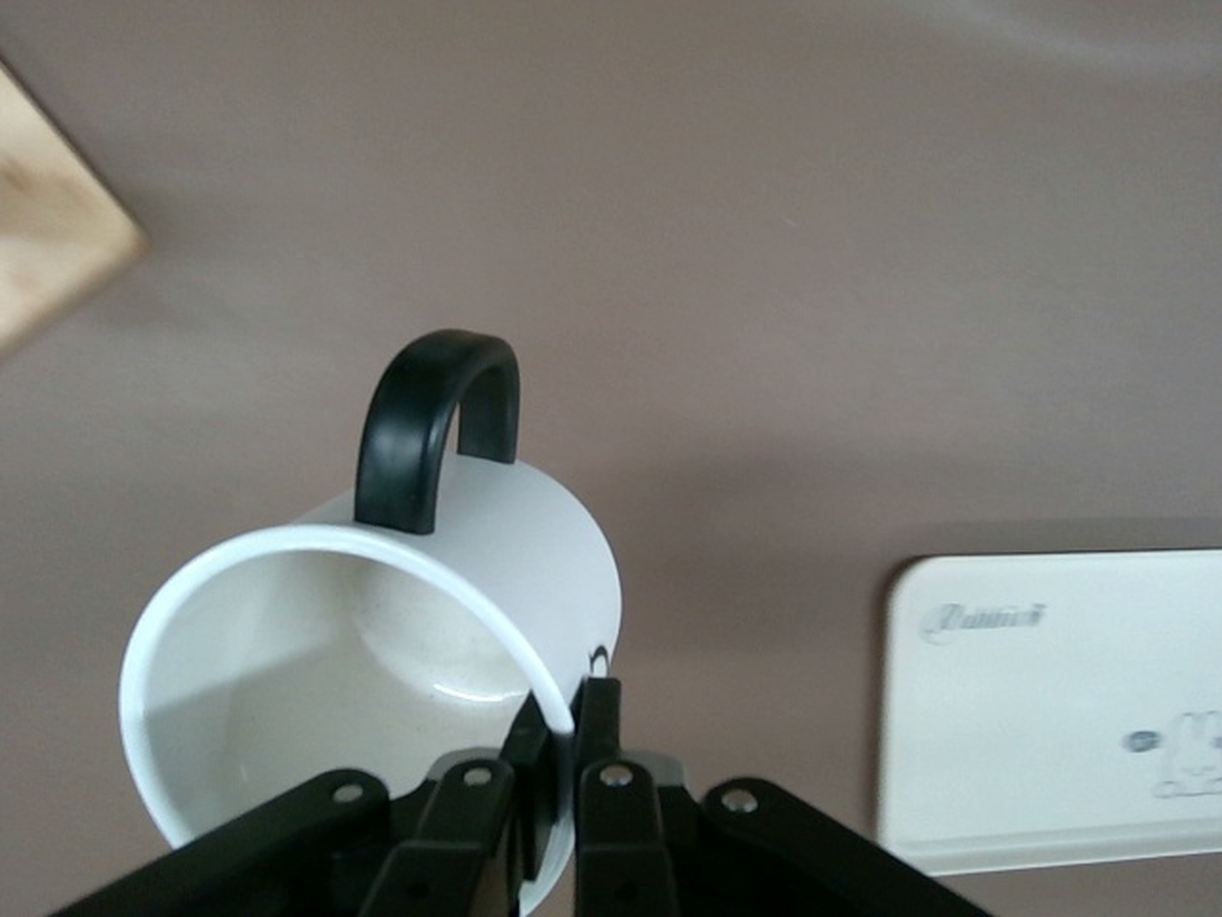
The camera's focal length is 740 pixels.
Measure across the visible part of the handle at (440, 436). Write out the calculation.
Actual size ≈ 4.3 cm
Opposite edges: (421, 533), (461, 331)
Apparent size = √((461 − 421)² + (533 − 331)²) = 206 px
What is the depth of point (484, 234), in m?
0.438
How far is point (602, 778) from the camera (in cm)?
11.8
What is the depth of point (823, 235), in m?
0.465
